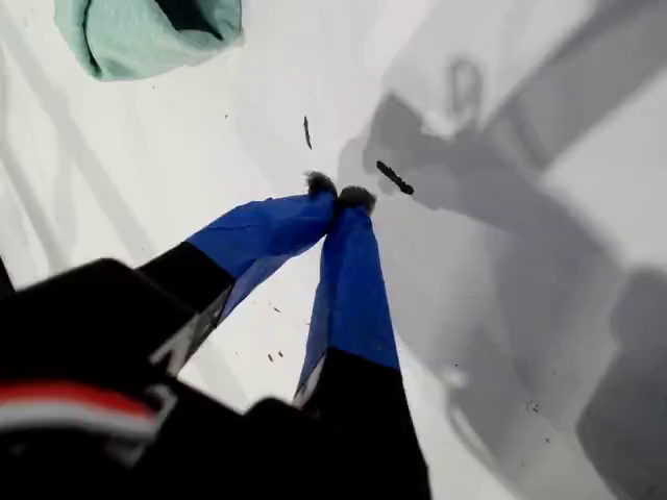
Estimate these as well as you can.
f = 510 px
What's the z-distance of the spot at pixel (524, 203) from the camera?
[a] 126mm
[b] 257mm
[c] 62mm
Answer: a
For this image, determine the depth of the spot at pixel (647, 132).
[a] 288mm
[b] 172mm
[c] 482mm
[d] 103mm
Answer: d
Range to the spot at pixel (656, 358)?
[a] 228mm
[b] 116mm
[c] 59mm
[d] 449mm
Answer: b
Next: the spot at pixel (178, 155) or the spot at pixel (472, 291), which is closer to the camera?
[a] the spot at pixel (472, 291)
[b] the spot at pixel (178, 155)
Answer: a
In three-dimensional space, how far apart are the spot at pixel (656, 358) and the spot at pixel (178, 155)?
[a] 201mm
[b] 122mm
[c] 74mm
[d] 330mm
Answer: a
